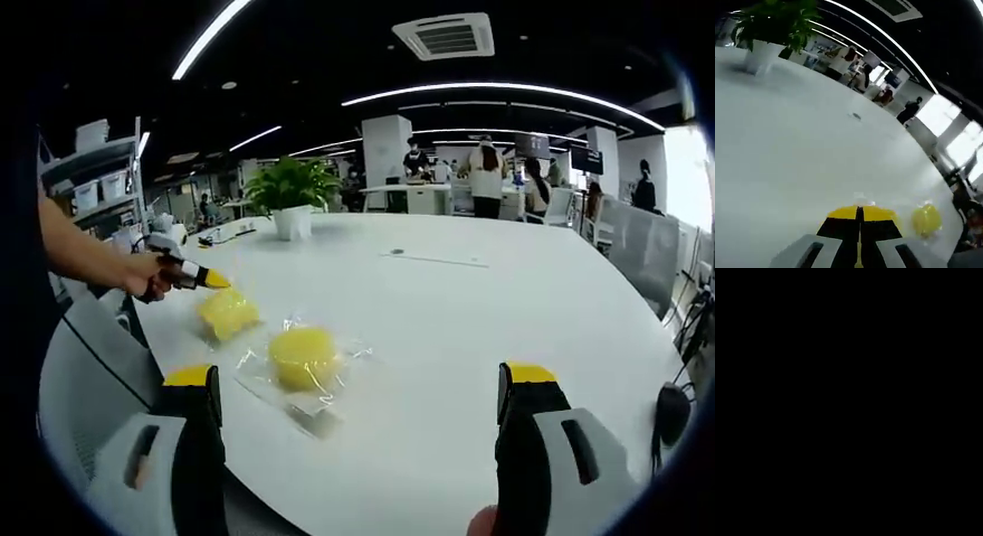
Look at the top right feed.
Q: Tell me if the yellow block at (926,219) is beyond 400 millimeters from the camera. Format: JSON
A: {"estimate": false}
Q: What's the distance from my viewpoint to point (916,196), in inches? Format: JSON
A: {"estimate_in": 11.3}
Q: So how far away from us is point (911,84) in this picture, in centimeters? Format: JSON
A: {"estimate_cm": 560.2}
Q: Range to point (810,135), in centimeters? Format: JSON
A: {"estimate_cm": 25.2}
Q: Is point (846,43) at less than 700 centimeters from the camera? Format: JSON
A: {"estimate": true}
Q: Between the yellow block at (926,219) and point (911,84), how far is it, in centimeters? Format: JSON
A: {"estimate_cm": 681.1}
